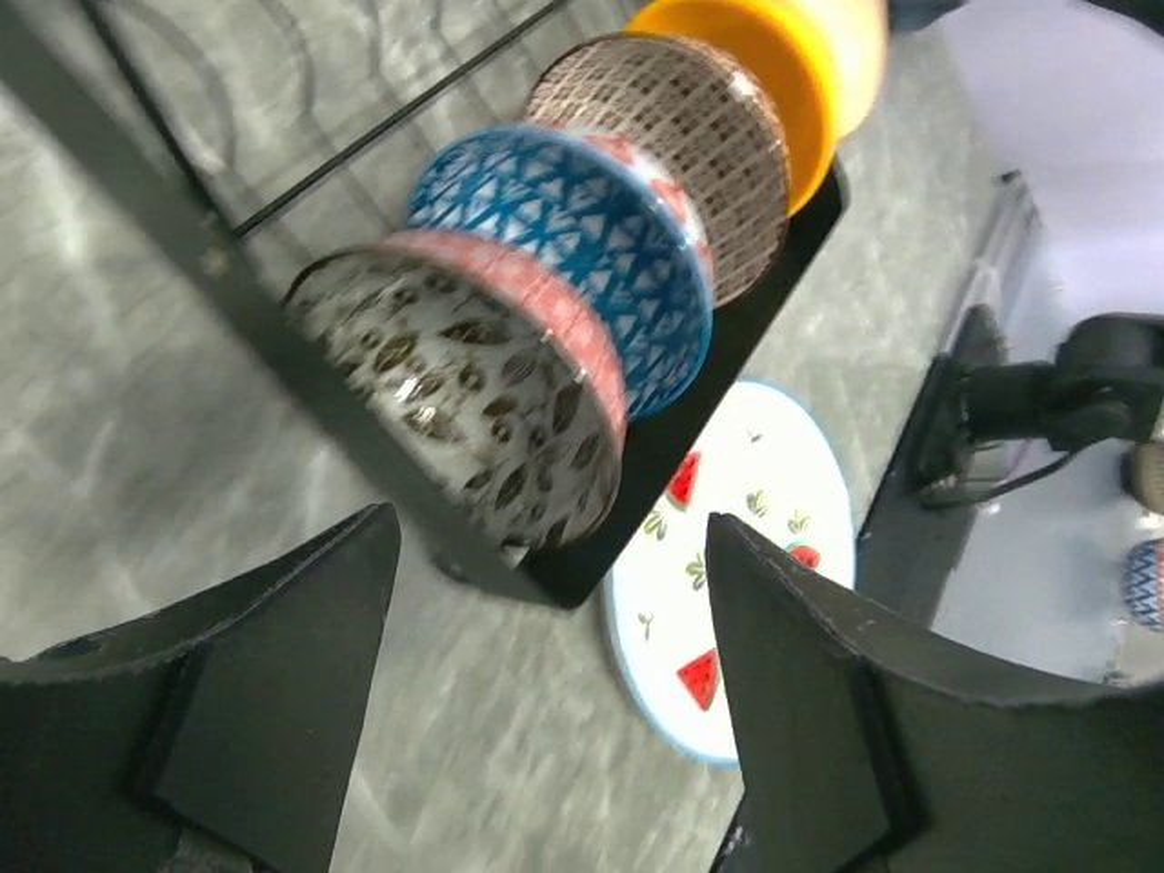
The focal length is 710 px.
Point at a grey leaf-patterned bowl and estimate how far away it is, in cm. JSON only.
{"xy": [466, 381], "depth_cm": 25.9}
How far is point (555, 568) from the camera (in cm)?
25.5
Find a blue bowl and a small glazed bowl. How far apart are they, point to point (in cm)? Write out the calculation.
Blue bowl: at (531, 190), depth ≈ 27.5 cm
Small glazed bowl: at (668, 95), depth ≈ 25.1 cm
Gap in the image plane ≈ 5.6 cm
Depth gap = 27.5 - 25.1 = 2.4 cm
Straight-line distance = √(gap in the image plane² + depth gap²) = √(5.6² + 2.4²) = 6.1 cm
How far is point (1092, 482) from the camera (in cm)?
81.5
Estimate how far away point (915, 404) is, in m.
0.559
